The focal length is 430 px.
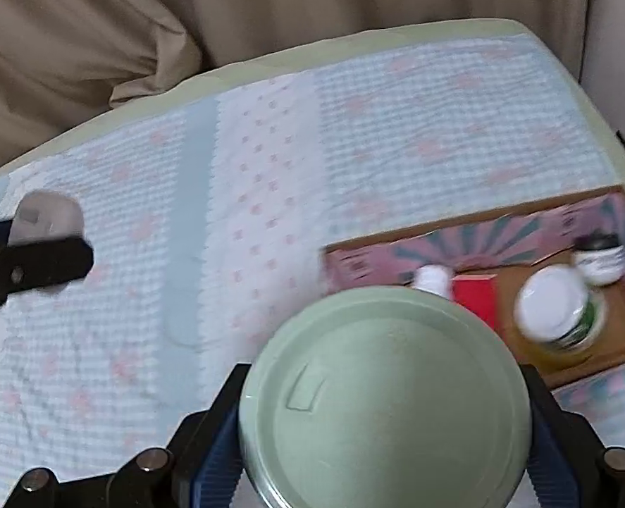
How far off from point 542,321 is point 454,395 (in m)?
0.291

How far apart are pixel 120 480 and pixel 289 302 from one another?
0.426m

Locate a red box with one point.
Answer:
[476,299]

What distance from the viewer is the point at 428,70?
63.3 cm

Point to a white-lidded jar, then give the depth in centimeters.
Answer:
(554, 305), 32.9 centimeters

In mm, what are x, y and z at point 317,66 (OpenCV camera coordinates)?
(1, -331, 719)

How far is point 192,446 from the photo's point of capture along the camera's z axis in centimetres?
8.4

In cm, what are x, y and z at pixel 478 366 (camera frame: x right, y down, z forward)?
(3.9, 2.7, 9.5)

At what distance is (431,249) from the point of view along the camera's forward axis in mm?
411

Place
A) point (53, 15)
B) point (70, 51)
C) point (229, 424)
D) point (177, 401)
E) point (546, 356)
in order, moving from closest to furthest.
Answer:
point (229, 424) < point (546, 356) < point (177, 401) < point (53, 15) < point (70, 51)

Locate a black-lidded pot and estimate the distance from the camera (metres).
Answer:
(597, 256), 0.362 metres

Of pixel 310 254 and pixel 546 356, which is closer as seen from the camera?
pixel 546 356

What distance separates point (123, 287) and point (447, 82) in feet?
1.870

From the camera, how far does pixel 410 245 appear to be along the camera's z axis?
40.3cm

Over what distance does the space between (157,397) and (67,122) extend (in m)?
0.837

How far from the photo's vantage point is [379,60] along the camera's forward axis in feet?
2.214

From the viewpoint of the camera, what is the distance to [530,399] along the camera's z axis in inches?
3.59

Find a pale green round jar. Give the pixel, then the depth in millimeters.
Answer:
(384, 426), 93 millimeters

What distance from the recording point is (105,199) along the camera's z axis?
2.284 feet

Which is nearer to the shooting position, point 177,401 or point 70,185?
point 177,401

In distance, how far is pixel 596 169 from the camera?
0.455 meters

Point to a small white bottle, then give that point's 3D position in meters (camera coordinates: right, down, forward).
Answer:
(430, 276), at (0.116, 0.022, 0.417)
